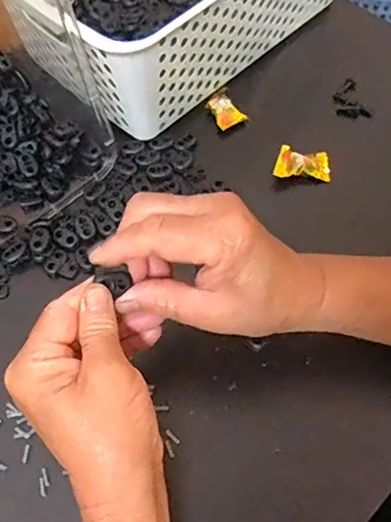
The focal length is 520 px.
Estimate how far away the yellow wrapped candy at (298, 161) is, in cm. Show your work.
Opposite edges: (273, 167), (331, 172)
Actual span ≈ 4.6 cm
Span in pixels = sqrt((331 - 273)^2 + (172 - 167)^2) = 58 px
Depth = focal length * actual span / span in pixels = 520 * 4.6 / 58 = 41.2 cm
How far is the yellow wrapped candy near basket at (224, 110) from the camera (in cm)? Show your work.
Opposite edges: (215, 93), (235, 126)
Actual span ≈ 3.4 cm
Span in pixels = sqrt((235 - 215)^2 + (126 - 93)^2) = 39 px
Depth = focal length * actual span / span in pixels = 520 * 3.4 / 39 = 45.3 cm
